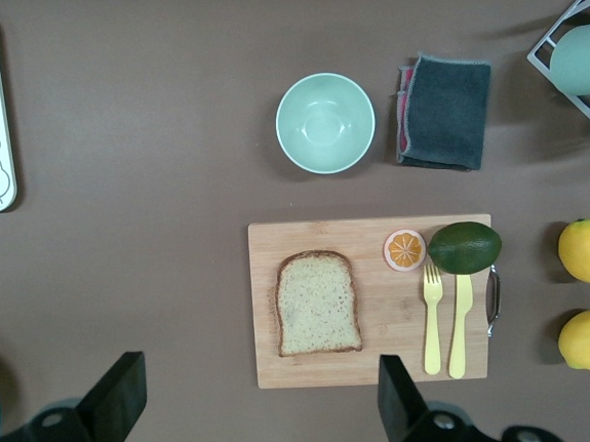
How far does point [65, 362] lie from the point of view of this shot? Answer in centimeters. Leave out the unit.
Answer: 57.6
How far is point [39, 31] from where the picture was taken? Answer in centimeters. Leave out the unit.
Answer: 51.8
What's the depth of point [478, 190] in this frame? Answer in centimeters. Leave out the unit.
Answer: 54.4
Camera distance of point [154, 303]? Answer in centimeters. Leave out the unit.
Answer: 56.5
